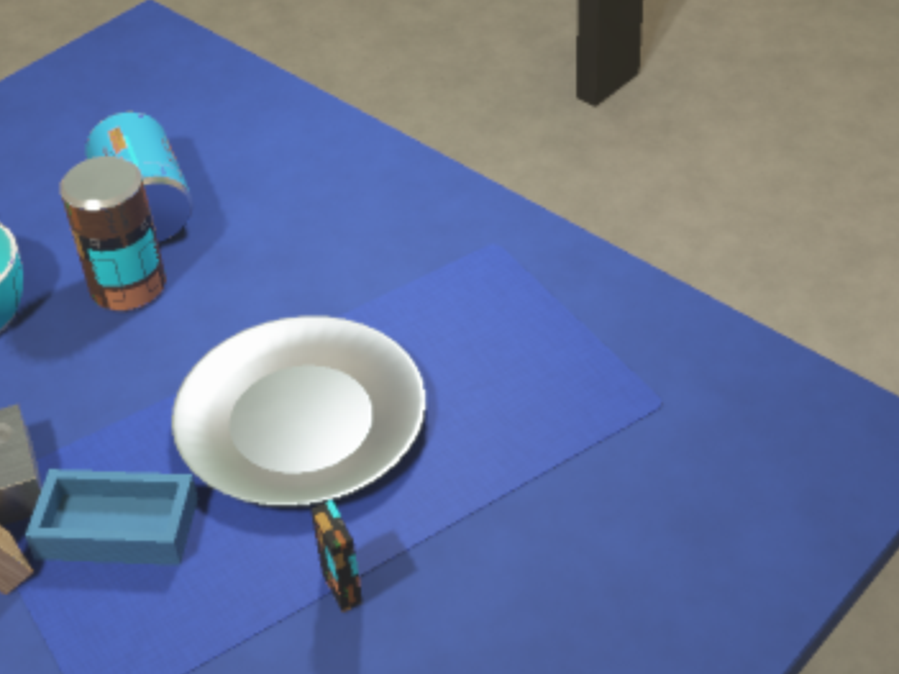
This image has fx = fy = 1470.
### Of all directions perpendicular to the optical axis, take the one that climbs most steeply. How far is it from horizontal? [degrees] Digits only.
45

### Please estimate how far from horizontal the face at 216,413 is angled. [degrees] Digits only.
21

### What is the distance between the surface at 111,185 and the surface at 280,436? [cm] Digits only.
25

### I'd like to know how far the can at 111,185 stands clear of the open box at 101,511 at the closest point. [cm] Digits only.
19

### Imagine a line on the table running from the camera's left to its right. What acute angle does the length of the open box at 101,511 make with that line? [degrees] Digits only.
5

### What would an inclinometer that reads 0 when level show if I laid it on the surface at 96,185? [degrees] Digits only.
0

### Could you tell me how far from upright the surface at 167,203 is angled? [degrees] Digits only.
0

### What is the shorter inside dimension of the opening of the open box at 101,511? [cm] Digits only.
5

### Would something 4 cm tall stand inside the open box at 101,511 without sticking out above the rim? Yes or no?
no

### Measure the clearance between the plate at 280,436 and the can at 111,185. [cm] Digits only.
10

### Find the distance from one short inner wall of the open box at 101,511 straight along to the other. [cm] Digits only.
9

